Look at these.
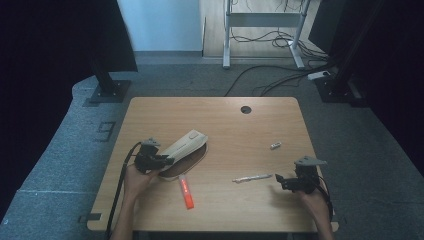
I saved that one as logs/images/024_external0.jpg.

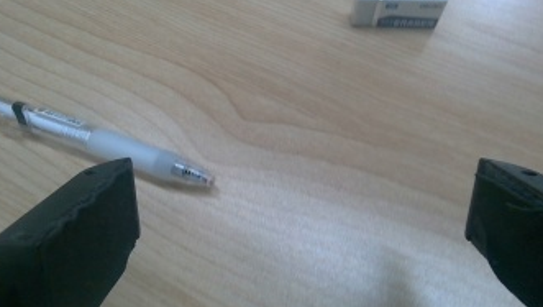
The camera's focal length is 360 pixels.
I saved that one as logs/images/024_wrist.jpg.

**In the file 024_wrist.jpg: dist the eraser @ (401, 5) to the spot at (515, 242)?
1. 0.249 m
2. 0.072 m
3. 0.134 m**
3

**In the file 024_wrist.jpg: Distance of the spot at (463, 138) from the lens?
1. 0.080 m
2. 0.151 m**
2

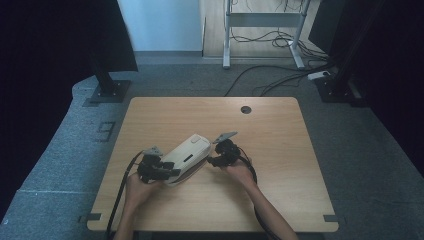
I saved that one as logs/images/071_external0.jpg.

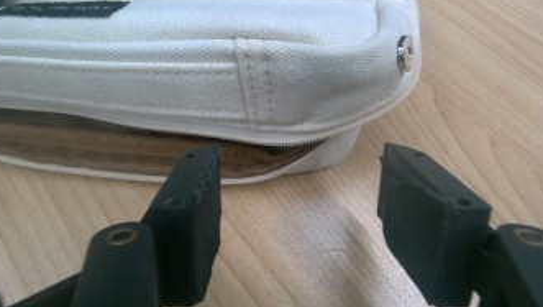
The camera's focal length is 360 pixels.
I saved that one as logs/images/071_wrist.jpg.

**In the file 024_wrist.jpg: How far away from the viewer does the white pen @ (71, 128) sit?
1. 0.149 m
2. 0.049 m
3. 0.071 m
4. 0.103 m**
1

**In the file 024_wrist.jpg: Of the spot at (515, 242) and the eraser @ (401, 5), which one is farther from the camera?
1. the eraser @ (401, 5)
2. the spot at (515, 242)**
1

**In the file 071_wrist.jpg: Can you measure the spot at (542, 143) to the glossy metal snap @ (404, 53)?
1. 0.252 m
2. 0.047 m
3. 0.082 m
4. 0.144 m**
3

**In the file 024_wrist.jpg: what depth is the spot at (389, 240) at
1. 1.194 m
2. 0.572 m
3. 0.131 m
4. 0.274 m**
3

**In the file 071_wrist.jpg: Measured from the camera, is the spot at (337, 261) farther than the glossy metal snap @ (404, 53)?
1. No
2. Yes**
2

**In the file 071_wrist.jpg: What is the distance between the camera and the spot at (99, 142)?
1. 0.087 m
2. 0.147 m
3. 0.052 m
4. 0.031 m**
2

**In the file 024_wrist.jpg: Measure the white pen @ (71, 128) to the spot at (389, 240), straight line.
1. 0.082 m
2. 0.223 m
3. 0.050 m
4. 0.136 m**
4

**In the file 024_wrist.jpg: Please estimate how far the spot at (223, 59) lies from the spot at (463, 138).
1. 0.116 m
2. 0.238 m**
1

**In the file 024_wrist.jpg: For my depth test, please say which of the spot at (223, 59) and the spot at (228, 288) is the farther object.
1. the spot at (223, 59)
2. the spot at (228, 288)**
1

